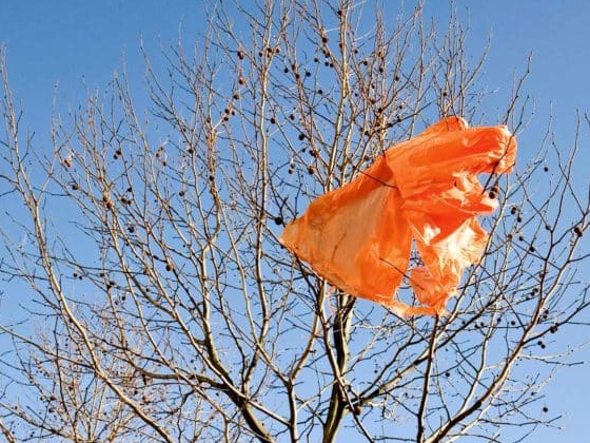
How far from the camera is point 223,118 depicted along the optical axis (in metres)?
4.52

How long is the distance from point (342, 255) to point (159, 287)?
1.24m

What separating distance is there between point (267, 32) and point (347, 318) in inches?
74.1

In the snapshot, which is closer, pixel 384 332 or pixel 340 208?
pixel 340 208

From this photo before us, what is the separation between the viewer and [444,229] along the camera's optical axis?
305 centimetres

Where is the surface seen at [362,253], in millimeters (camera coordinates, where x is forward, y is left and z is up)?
(2990, -279, -132)

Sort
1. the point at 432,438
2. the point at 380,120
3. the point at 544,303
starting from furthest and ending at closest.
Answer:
the point at 380,120, the point at 432,438, the point at 544,303

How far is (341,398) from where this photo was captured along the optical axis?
12.8 feet

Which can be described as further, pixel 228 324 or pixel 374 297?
pixel 228 324

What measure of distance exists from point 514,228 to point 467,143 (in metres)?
1.37

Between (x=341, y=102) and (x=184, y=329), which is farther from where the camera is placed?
(x=341, y=102)

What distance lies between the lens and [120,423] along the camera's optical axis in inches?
240

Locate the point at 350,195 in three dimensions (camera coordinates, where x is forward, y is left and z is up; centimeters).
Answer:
(319, -24, 11)

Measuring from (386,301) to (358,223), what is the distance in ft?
1.15

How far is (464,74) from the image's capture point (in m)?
4.36

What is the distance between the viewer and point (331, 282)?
306cm

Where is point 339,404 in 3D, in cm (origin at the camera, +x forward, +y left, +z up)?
(391, -24, -98)

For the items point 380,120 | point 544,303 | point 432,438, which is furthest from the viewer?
point 380,120

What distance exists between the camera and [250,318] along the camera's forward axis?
13.0 feet

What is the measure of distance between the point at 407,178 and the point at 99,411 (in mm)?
4078

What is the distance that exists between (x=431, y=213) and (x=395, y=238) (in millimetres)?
182

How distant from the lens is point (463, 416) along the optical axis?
114 inches

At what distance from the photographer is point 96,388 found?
19.6 ft
